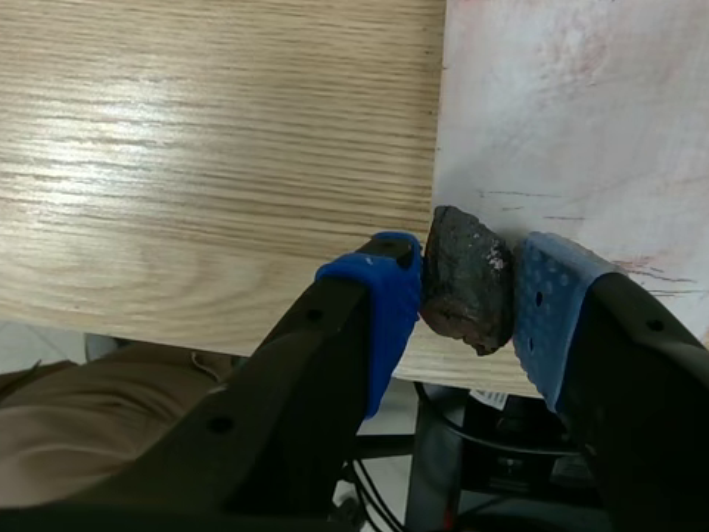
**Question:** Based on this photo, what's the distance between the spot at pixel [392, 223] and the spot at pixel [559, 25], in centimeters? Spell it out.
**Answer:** six centimetres

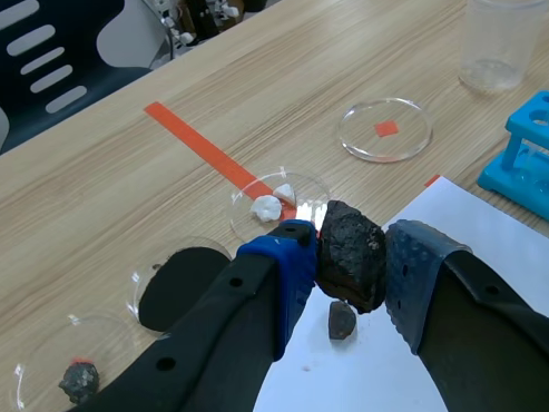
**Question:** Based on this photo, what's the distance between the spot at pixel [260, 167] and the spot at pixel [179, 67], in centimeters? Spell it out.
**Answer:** twenty-two centimetres

